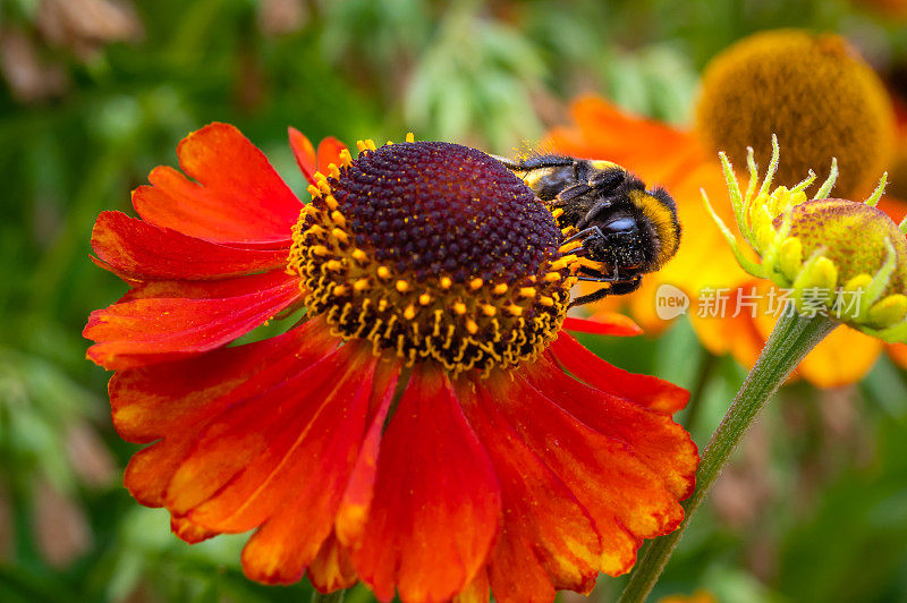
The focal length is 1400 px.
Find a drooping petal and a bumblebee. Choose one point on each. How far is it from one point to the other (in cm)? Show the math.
Drooping petal: pixel (308, 484), depth ≈ 8.7 cm
Bumblebee: pixel (604, 219), depth ≈ 10.7 cm
Difference across the image ≈ 2.7 cm
Depth difference = 10.7 - 8.7 = 2.0 cm
Distance = sqrt(difference across the image^2 + depth difference^2) = sqrt(2.7^2 + 2.0^2) = 3.4 cm
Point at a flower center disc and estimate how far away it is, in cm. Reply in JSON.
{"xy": [432, 257], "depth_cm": 9.2}
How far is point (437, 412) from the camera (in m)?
0.093
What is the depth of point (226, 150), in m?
0.105
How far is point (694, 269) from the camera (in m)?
0.139
